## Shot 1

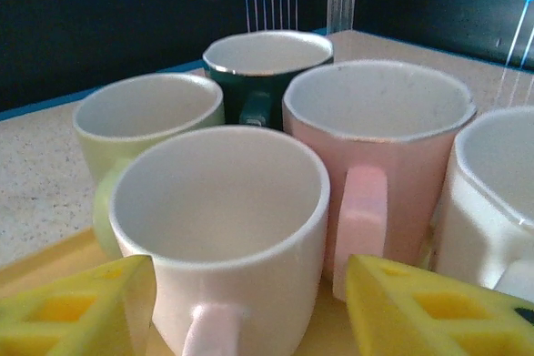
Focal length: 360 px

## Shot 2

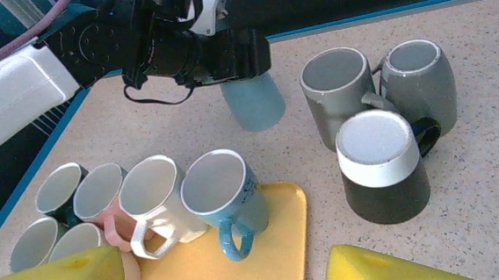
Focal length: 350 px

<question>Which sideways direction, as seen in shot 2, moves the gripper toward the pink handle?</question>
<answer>left</answer>
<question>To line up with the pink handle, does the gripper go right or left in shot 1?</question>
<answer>right</answer>
